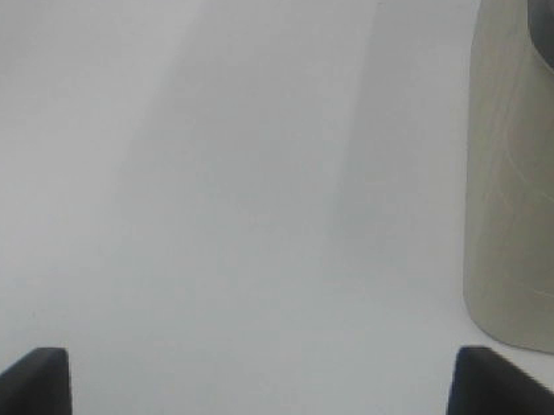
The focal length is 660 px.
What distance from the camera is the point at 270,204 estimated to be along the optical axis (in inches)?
17.99

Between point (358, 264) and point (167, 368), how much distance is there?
13.7cm

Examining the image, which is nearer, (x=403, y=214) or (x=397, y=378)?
(x=397, y=378)

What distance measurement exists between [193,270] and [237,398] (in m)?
0.09

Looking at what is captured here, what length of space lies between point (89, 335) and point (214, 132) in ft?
0.61

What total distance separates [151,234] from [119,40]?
0.710 ft

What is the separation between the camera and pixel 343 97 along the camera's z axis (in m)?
0.53

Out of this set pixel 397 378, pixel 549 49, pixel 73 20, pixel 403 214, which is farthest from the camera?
pixel 73 20

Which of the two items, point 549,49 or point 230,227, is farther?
point 230,227

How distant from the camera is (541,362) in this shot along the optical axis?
1.260ft

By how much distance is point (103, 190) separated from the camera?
46.1 centimetres

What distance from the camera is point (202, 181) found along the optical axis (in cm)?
46.9

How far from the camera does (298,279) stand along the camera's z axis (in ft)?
1.37

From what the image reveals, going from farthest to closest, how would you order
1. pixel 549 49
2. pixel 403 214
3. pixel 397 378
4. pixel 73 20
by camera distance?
pixel 73 20, pixel 403 214, pixel 397 378, pixel 549 49

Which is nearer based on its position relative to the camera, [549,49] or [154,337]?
[549,49]

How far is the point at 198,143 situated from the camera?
49.4 centimetres

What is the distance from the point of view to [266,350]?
0.39m

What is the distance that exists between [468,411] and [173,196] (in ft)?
1.20

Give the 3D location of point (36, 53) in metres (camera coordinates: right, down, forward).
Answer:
(-0.202, -0.129, 0.557)

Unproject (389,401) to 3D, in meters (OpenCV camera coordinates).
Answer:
(0.062, 0.107, 0.366)

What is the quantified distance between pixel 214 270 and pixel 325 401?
109mm

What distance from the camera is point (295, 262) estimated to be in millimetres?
426

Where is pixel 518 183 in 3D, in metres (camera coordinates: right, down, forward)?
(0.109, -0.011, 0.302)
